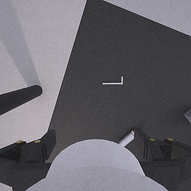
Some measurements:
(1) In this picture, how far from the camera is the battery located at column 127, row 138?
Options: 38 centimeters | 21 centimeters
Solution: 38 centimeters
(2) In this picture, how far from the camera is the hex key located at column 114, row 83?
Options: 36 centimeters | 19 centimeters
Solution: 36 centimeters
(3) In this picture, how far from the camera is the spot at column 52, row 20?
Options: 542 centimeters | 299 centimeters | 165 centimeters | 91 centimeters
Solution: 91 centimeters
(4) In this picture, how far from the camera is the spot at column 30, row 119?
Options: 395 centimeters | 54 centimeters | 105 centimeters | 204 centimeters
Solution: 105 centimeters
